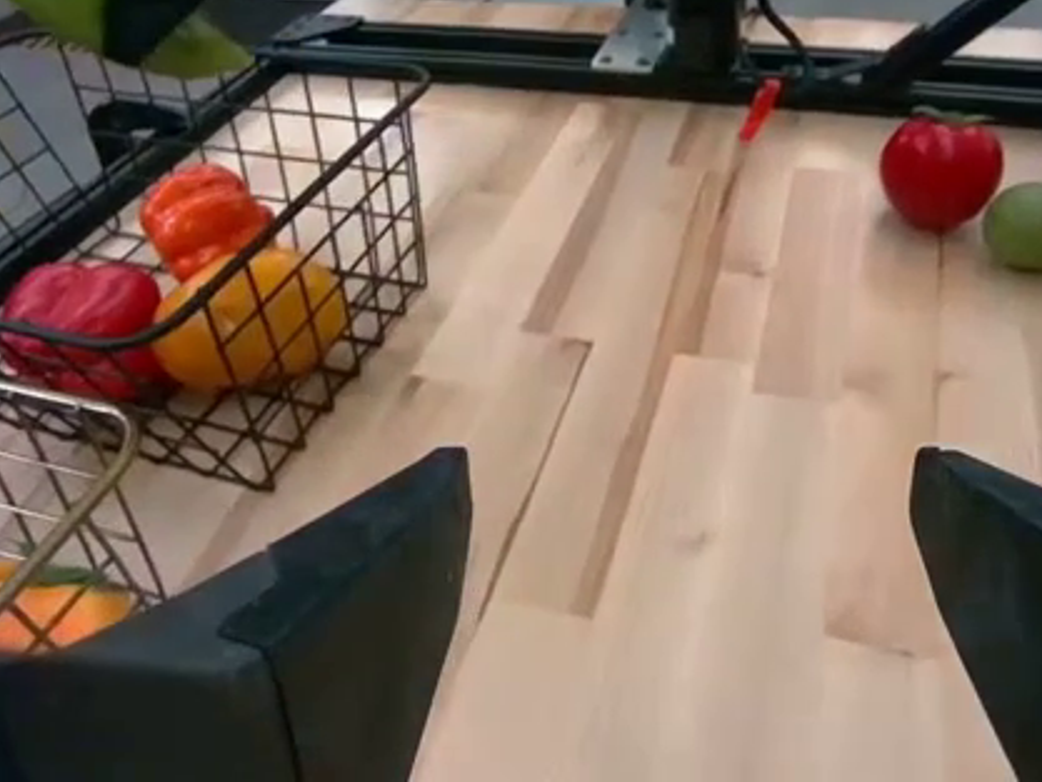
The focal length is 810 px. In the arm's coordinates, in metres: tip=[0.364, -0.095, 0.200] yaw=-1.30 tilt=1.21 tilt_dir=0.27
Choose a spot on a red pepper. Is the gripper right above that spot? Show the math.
Red pepper: at (96, 303)
Spot straight below the gripper: below the picture
Gap right in the picture ≈ -0.259 m
Gap up in the picture ≈ 0.229 m
Picture right, in the arm's axes = (cos(yaw), sin(yaw)) = (cos(-1.30), sin(-1.30)) = (0.267, -0.964)
Picture up, in the arm's axes = (-sin(yaw), cos(yaw)) = (0.964, 0.267)
Move = gap right × picture right + gap up × picture up = -0.259 × (0.267, -0.964) + 0.229 × (0.964, 0.267) = (0.152, 0.311) m
Goal = tip + move = (0.364, -0.095) + (0.152, 0.311) = (0.516, 0.216) m
Length of the move = √(0.152² + 0.311²) = 0.346 m
Lined up (within 0.02 m)? 0.346 ≥ 0.02, so no
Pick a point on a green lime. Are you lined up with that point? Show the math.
Green lime: at (1040, 223)
Spot straight below the gripper: below the picture
Gap right in the picture ≈ 0.219 m
Gap up in the picture ≈ 0.302 m
Picture right, in the arm's axes = (cos(yaw), sin(yaw)) = (cos(-1.30), sin(-1.30)) = (0.267, -0.964)
Picture up, in the arm's axes = (-sin(yaw), cos(yaw)) = (0.964, 0.267)
Move = gap right × picture right + gap up × picture up = 0.219 × (0.267, -0.964) + 0.302 × (0.964, 0.267) = (0.350, -0.130) m
Goal = tip + move = (0.364, -0.095) + (0.350, -0.130) = (0.714, -0.225) m
Length of the move = √(0.350² + (-0.130)²) = 0.373 m
Lined up (within 0.02 m)? 0.373 ≥ 0.02, so no
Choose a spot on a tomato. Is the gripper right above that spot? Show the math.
Tomato: at (945, 153)
Spot straight below the gripper: below the picture
Gap right in the picture ≈ 0.176 m
Gap up in the picture ≈ 0.347 m
Picture right, in the arm's axes = (cos(yaw), sin(yaw)) = (cos(-1.30), sin(-1.30)) = (0.267, -0.964)
Picture up, in the arm's axes = (-sin(yaw), cos(yaw)) = (0.964, 0.267)
Move = gap right × picture right + gap up × picture up = 0.176 × (0.267, -0.964) + 0.347 × (0.964, 0.267) = (0.381, -0.077) m
Goal = tip + move = (0.364, -0.095) + (0.381, -0.077) = (0.745, -0.172) m
Length of the move = √(0.381² + (-0.077)²) = 0.389 m
Lined up (within 0.02 m)? 0.389 ≥ 0.02, so no
